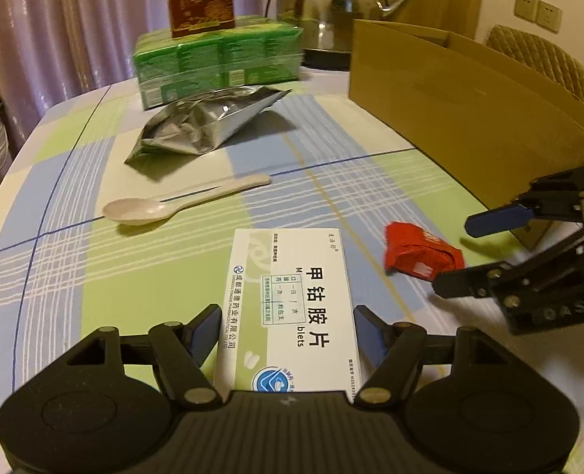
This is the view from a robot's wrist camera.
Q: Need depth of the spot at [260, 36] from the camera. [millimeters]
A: 383 millimeters.
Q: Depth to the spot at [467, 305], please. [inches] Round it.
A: 7 inches.
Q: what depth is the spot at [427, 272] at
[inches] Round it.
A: 8 inches.
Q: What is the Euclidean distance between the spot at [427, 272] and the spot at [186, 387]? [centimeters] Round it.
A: 18 centimeters.
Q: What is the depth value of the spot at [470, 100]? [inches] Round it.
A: 9 inches.
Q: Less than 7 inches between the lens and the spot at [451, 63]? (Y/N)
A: N.
